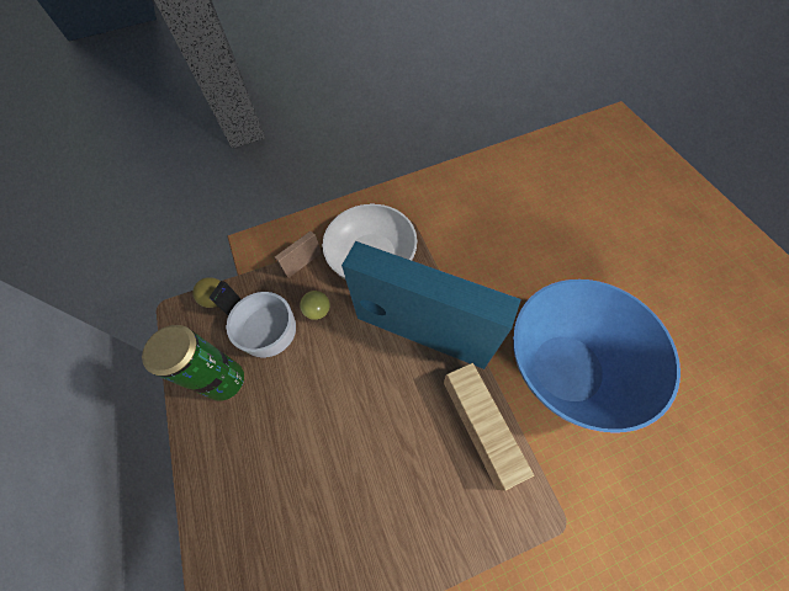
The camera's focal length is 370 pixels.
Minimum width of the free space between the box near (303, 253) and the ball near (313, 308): 5 cm
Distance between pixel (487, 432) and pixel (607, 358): 19 cm
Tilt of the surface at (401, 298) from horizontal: 90°
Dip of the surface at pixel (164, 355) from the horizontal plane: 0°
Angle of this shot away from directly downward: 27°
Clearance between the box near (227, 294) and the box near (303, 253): 7 cm
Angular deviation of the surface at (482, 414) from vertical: 90°
